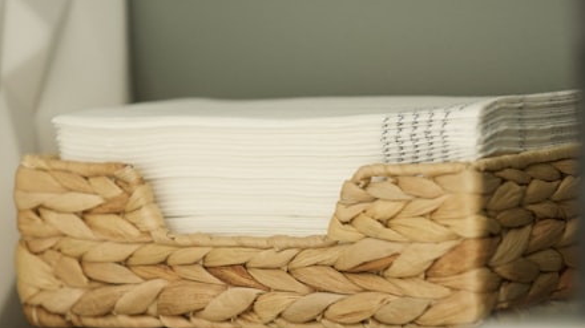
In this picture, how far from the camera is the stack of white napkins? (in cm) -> 86.2 cm, roughly.
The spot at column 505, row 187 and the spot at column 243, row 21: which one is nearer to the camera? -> The spot at column 505, row 187 is in front.
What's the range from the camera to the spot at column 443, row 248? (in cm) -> Roughly 83.4 cm from the viewpoint.
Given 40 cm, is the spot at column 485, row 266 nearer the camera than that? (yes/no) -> No.
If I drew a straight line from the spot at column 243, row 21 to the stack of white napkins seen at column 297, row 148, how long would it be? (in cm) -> Approximately 17.0 cm.
